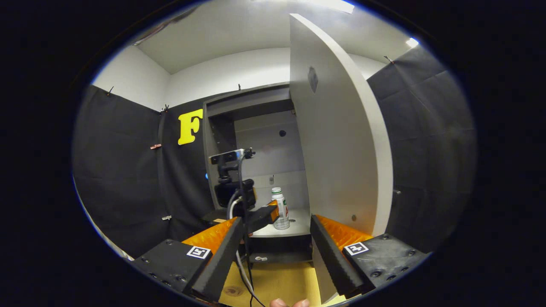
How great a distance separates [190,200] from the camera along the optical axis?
0.965 metres

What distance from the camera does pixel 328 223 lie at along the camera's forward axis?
117mm

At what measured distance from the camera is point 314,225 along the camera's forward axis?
13.0cm

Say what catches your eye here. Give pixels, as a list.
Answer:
- open door (341, 141)

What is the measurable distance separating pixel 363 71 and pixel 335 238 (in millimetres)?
1829

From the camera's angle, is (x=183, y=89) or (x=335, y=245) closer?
(x=335, y=245)

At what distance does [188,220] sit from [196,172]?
20.02 inches

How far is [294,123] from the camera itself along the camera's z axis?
0.806m

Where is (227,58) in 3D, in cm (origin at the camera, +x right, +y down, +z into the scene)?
(-48.8, -117.2, 101.3)

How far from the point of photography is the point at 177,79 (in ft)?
3.279

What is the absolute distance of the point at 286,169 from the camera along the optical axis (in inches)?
32.48

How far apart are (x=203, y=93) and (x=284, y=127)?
2.755ft

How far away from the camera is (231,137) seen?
0.802 meters

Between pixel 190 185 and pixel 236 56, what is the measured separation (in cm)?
150.9

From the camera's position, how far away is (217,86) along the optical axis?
98.0cm

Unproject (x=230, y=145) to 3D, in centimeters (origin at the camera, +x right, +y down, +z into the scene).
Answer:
(-25.1, -7.5, 77.6)

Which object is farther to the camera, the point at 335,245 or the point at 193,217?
the point at 193,217
